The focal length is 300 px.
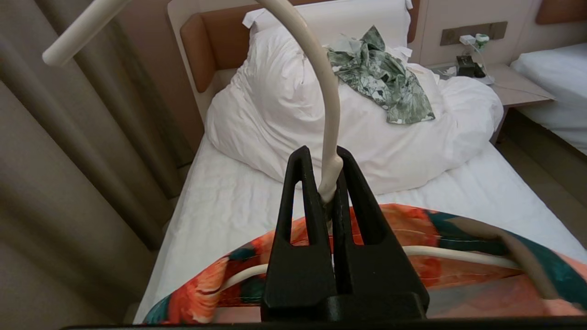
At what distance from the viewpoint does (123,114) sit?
1.598 metres

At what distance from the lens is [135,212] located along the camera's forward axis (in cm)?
145.3

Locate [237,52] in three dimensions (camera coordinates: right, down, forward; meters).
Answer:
(-0.310, -0.637, 1.607)

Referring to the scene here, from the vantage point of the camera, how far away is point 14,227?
86.1 cm

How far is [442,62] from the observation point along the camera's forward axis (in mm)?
1847

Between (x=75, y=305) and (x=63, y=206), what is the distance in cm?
35.7

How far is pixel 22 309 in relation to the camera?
32.26 inches

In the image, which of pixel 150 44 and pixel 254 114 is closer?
pixel 254 114

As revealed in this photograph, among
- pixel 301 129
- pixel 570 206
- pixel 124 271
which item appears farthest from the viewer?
pixel 570 206

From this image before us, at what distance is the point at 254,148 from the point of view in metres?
1.104

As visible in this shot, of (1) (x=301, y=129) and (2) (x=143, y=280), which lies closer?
(1) (x=301, y=129)

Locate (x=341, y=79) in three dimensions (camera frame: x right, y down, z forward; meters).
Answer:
(0.147, -0.289, 0.950)

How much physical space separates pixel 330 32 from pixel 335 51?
398 millimetres

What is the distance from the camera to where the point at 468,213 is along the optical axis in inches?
35.14

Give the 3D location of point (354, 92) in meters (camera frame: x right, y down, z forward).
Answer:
(0.181, -0.236, 0.909)

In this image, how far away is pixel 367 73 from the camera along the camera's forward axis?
3.026 ft

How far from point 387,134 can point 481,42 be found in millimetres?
1290

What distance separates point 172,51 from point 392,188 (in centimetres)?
145.8

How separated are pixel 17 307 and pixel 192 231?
486 millimetres

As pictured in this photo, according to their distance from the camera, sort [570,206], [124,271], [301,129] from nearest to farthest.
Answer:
[301,129], [124,271], [570,206]

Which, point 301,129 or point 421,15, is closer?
point 301,129

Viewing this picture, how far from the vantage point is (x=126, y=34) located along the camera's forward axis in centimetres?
165.5

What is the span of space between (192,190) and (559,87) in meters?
1.843
